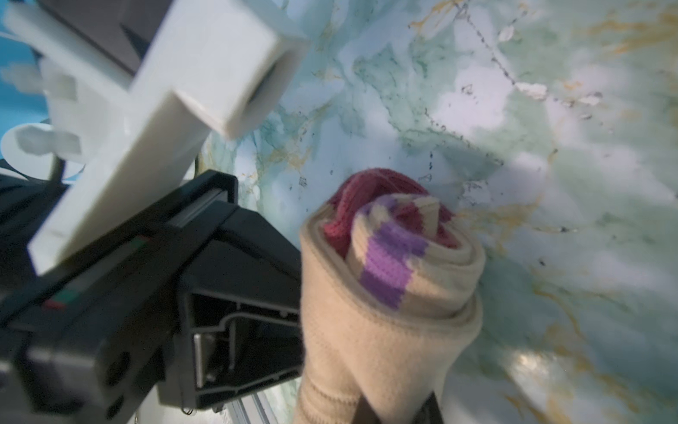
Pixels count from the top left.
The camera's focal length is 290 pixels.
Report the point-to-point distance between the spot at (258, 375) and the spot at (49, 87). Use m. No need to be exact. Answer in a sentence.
It comes to 0.11m.
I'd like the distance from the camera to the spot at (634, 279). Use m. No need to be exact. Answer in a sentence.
The spot at (634, 279) sits about 0.06m away.
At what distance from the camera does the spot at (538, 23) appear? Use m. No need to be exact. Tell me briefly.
Approximately 0.09m.
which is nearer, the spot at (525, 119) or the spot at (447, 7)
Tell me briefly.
The spot at (525, 119), I think.
